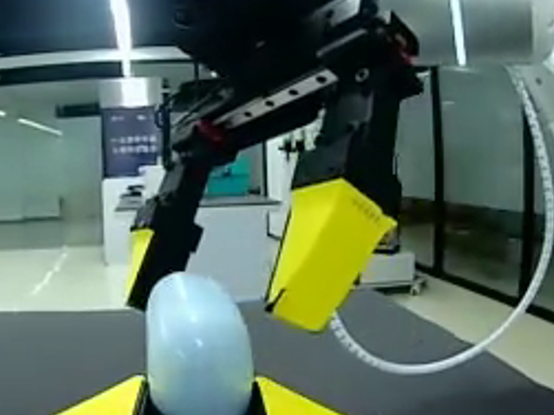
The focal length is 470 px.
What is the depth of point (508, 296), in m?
2.527
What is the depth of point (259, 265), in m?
2.726
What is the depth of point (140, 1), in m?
0.182
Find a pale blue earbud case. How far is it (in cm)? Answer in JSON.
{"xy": [201, 378], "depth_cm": 9.8}
